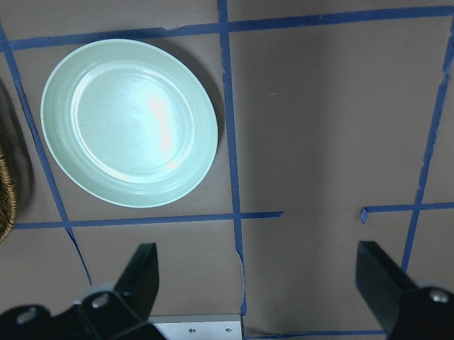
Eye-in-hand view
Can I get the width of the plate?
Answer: 19.3 centimeters
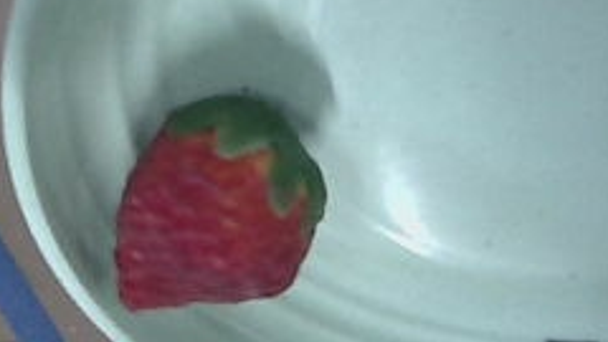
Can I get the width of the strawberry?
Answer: 3.2 centimeters
